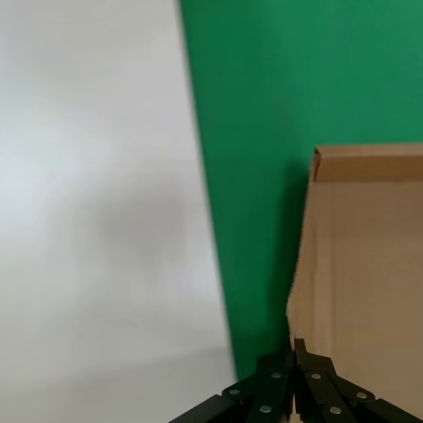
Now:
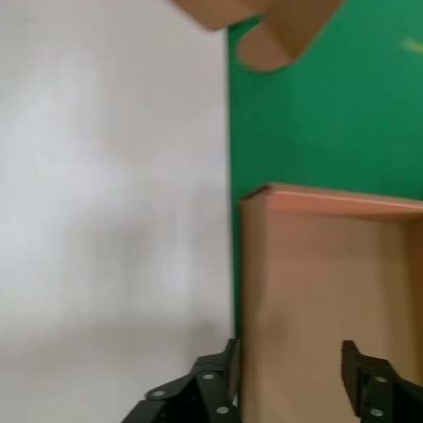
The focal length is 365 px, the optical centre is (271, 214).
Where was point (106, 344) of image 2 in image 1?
[54, 358]
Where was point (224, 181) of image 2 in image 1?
[191, 122]
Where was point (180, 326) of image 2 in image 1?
[155, 320]
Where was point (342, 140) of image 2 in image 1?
[342, 55]
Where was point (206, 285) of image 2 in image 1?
[183, 261]
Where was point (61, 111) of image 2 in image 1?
out of view
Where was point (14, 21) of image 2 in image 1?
out of view
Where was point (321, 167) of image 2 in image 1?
[318, 92]
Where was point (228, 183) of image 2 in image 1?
[197, 124]
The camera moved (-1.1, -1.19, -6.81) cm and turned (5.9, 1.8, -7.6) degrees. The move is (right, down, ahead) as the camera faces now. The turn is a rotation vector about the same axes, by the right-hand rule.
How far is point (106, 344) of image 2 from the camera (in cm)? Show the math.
In image 1: (54, 358)
Lens distortion: small
With the camera's turn undone = (54, 358) rotated by (-5.9, -1.8, 7.6) degrees = (7, 373)
Disparity in x = 7 − 106 = -99 px
Pixels from centre = 7 − 271 = -264 px
Depth = (focal length × move right − pixels from centre × move ahead) ÷ disparity = (365 × (-1.1) − (-264) × (-6.81)) ÷ (-99) = (-401.5 − 1797.84) ÷ (-99) = -2199.34 ÷ (-99) = 22.2 cm
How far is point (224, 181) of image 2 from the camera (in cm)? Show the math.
In image 1: (191, 122)
Lens distortion: small
With the camera's turn undone = (191, 122) rotated by (-5.9, -1.8, 7.6) degrees = (191, 150)
Disparity in x = 191 − 224 = -33 px
Pixels from centre = 191 − 271 = -80 px
Depth = (focal length × move right − pixels from centre × move ahead) ÷ disparity = (365 × (-1.1) − (-80) × (-6.81)) ÷ (-33) = (-401.5 − 544.8) ÷ (-33) = -946.3 ÷ (-33) = 28.7 cm
